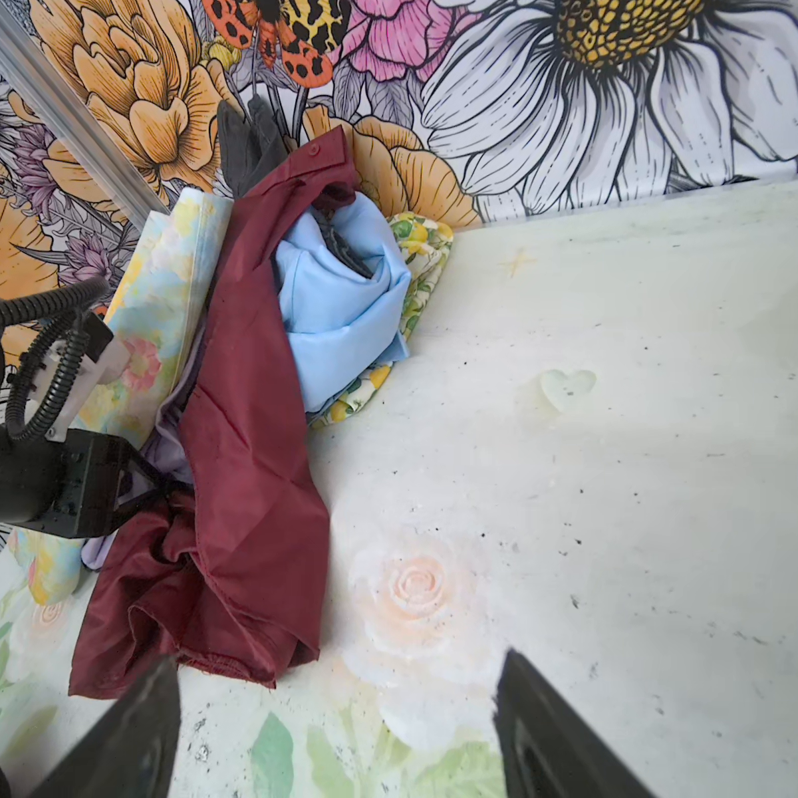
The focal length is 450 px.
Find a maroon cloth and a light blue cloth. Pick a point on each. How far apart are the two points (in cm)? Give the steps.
Maroon cloth: at (214, 574), depth ~ 29.3 cm
Light blue cloth: at (343, 311), depth ~ 30.7 cm
Gap across the image ~ 18.5 cm
Depth gap = 30.7 - 29.3 = 1.4 cm
Distance = sqrt(gap across the image**2 + depth gap**2) = sqrt(18.5**2 + 1.4**2) = 18.6 cm
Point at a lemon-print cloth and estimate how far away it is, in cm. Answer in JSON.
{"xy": [423, 237], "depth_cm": 40.6}
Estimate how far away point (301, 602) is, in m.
0.28
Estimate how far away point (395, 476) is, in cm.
32.7
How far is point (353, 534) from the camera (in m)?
0.32
